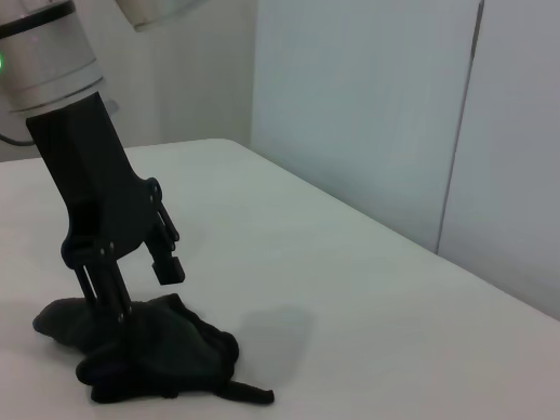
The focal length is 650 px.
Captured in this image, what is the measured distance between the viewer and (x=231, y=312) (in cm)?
50.8

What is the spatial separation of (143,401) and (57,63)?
208 mm

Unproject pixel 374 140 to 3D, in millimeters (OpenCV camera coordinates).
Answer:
(105, -78, 726)

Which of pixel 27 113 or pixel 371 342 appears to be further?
pixel 371 342

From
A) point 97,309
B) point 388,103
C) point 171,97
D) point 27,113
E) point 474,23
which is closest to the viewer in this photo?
point 27,113

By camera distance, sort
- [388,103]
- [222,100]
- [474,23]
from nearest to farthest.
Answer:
1. [474,23]
2. [388,103]
3. [222,100]

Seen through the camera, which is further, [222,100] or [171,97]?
[171,97]

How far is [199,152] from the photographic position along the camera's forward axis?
0.847 m

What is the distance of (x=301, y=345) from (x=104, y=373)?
139 mm

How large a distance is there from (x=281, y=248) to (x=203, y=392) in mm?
216

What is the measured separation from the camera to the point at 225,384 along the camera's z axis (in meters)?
0.422

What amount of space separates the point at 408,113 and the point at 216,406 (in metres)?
0.388

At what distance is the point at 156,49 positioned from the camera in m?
1.516

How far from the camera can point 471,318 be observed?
0.520m

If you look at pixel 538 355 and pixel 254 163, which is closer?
pixel 538 355

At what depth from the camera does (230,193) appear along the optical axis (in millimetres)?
729

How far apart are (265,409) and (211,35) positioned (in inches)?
39.95

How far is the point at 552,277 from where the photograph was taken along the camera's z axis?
1.853 ft

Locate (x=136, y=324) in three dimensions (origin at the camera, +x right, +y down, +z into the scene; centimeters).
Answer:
(-9.2, 7.3, 42.2)

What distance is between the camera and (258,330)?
48.7 centimetres

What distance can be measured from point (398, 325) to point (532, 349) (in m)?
0.098

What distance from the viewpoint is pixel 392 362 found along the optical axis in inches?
18.13

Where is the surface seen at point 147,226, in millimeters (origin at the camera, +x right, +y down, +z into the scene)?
(-81, 10, 402)
